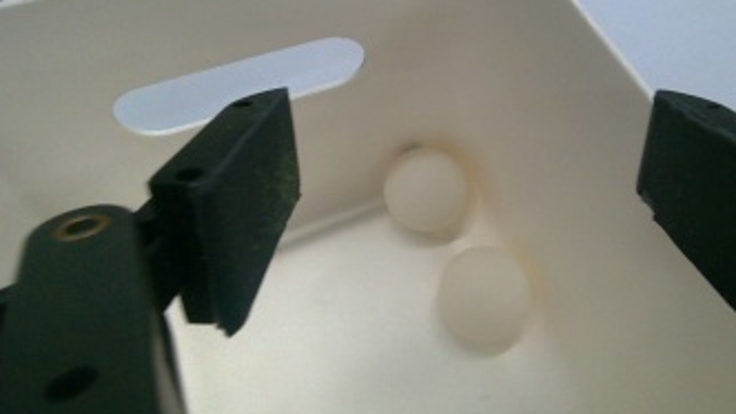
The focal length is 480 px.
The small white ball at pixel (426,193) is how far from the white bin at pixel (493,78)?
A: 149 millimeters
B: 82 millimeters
B: 82 millimeters
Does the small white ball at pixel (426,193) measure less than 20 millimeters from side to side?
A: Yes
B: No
B: No
